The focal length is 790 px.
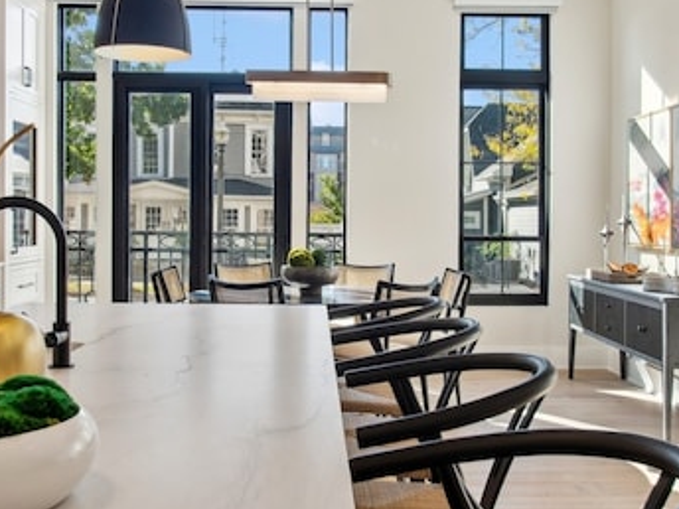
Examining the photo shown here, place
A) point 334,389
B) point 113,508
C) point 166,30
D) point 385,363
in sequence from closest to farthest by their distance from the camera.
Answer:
point 113,508 → point 334,389 → point 385,363 → point 166,30

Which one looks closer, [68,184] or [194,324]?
[194,324]

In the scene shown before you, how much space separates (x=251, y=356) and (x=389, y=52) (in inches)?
184

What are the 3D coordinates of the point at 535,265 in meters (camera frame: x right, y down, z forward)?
(1.53, 0.08, 6.22)

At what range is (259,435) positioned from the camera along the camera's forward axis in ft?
3.56

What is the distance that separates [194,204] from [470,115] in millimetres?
2259

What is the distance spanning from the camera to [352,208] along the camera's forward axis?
6013 millimetres

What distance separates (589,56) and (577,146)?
70 cm

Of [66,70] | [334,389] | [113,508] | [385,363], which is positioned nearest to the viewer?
[113,508]

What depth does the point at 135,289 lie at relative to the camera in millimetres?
6087

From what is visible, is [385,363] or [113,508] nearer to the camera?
[113,508]

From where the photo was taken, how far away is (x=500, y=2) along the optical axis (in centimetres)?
594

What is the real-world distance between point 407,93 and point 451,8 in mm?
735

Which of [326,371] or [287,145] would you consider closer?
[326,371]

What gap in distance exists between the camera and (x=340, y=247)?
240 inches

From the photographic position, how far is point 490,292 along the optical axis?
618 centimetres

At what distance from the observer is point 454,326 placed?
2.17m

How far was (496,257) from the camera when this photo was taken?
6198 mm

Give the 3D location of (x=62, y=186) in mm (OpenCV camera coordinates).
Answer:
(-2138, -527, 6014)

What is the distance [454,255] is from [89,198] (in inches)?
112

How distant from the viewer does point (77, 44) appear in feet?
19.6

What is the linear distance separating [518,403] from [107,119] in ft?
16.8

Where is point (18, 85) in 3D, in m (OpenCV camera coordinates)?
(-2.16, -1.14, 5.21)
